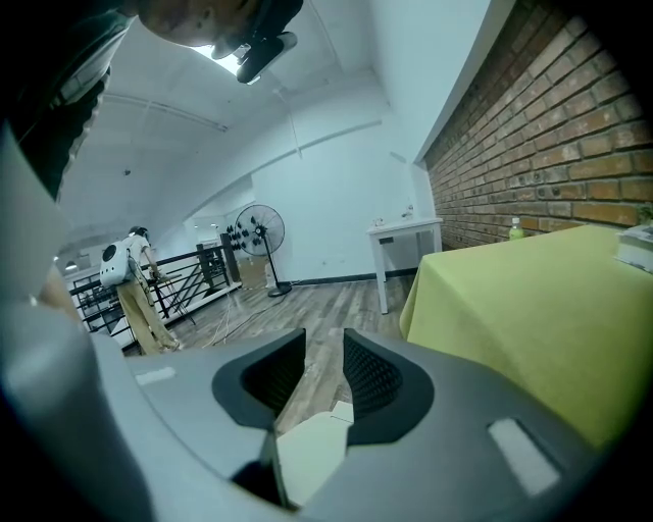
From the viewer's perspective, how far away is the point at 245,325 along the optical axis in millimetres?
1568

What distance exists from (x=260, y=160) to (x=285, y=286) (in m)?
2.217

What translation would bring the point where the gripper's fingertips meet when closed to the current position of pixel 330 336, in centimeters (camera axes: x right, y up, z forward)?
(3.4, -62.5, 107.4)

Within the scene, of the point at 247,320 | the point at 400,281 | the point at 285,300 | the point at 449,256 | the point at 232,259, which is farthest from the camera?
the point at 232,259

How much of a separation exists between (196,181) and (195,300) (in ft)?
9.271

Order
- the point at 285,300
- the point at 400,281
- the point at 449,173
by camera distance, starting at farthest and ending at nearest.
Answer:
the point at 285,300 > the point at 400,281 > the point at 449,173

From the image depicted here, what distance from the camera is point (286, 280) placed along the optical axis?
2.671 metres

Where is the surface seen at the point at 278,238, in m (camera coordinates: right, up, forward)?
(-0.784, 0.270, 2.404)

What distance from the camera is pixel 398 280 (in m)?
1.909

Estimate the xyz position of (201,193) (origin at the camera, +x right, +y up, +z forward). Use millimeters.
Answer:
(-2988, 1472, 2936)

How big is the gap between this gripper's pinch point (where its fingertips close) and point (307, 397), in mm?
939

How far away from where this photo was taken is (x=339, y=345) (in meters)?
1.064

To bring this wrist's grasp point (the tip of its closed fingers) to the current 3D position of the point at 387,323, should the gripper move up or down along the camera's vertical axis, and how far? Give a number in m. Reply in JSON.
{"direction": "down", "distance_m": 0.520}

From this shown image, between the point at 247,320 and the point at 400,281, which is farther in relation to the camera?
the point at 400,281

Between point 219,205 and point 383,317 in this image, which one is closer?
point 383,317

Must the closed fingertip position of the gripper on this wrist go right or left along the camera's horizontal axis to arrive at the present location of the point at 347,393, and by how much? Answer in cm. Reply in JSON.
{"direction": "right", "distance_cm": 11.8}

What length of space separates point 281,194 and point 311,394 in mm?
2482

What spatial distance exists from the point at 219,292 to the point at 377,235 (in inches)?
126.01

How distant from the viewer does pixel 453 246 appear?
1232 millimetres

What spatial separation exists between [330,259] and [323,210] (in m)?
0.731

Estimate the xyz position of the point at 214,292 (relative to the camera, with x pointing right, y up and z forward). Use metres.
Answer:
(-2.483, -0.829, 2.932)

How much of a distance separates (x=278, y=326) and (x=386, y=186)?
2.090 m

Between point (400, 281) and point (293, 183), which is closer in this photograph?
point (400, 281)

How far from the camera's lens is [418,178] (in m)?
1.563

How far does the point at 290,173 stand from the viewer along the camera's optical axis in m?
2.190

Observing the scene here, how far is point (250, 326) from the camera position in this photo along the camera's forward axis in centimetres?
153.4

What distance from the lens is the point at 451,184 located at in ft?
3.382
